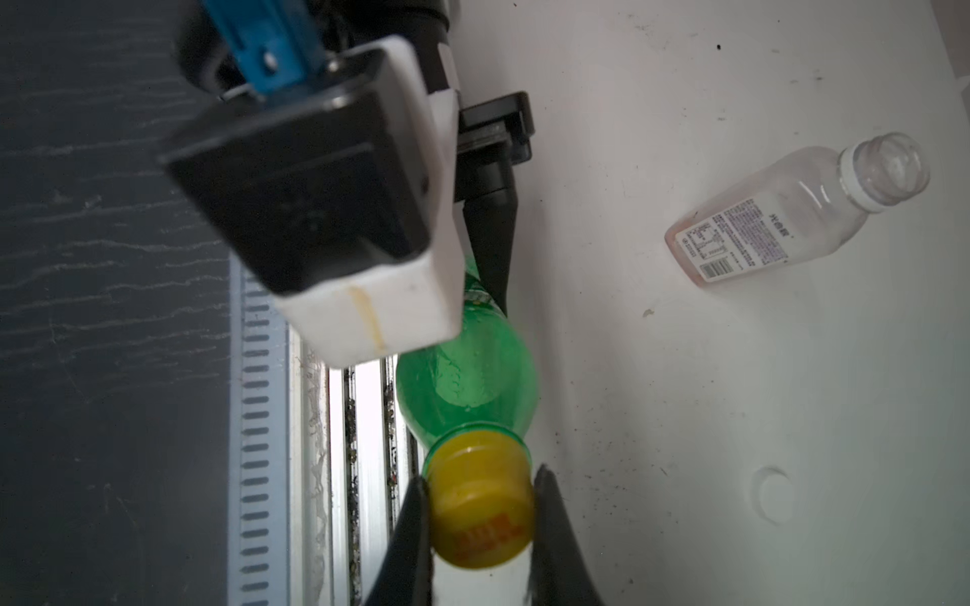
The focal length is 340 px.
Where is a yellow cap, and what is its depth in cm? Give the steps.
Position in the image: (476, 470)
Endpoints: (430, 503), (532, 493)
Span in the image = √((532 - 430)² + (503 - 493)²) = 102 px
Physical span ≈ 2.5 cm
Distance from the camera = focal length × physical span / span in the image = 340 × 2.5 / 102 = 8.3 cm
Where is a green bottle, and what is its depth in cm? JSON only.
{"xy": [486, 400], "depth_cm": 11.2}
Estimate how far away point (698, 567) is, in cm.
29.1
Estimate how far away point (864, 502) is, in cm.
32.5
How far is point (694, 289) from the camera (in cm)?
33.1
